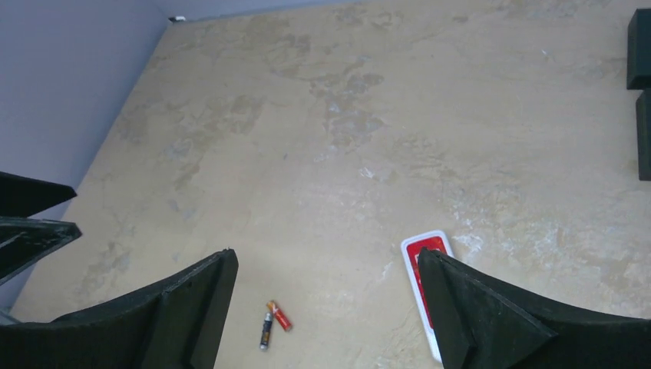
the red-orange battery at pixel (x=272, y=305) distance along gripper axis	101 millimeters
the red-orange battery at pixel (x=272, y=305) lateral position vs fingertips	74 millimeters left
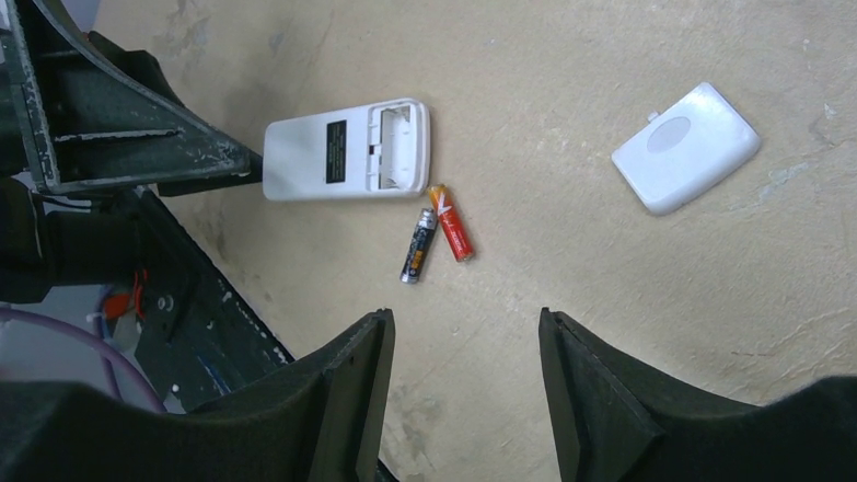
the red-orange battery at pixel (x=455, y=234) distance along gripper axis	82 millimeters
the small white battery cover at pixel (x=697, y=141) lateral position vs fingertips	92 millimeters right
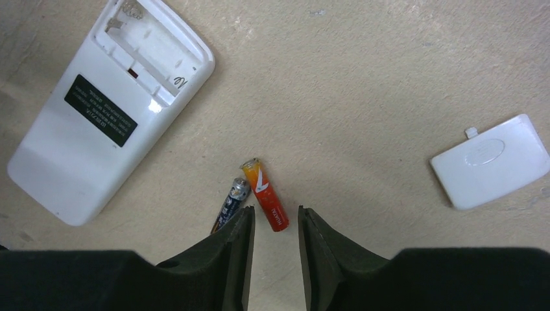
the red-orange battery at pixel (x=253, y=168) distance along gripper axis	17 millimeters
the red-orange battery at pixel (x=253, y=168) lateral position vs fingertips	12 millimeters left
